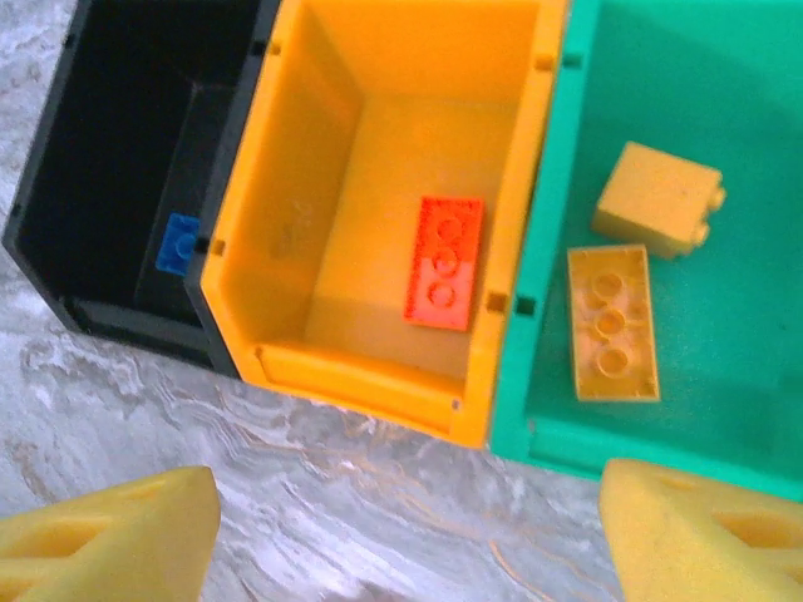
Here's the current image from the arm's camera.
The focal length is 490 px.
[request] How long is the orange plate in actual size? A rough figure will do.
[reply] About 6 centimeters, I think.
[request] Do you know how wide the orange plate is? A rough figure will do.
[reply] Roughly 3 centimeters.
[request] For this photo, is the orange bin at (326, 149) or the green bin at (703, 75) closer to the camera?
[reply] Closer: the green bin
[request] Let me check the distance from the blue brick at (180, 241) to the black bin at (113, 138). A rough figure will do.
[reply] Somewhere around 7 centimeters.
